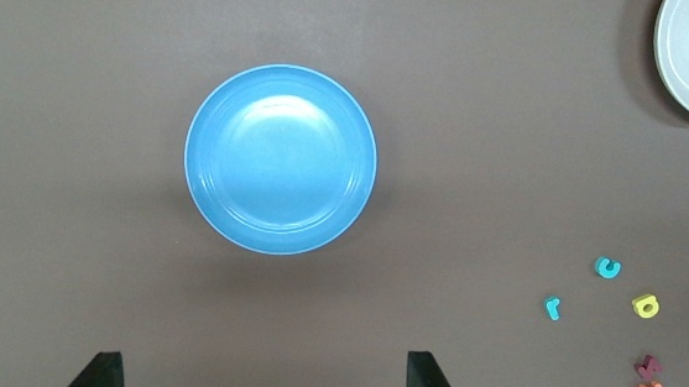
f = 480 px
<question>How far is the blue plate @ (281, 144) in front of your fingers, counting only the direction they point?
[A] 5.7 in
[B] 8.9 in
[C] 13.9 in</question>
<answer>C</answer>
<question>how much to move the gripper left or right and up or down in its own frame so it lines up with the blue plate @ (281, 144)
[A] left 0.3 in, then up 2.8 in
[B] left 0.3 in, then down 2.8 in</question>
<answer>A</answer>
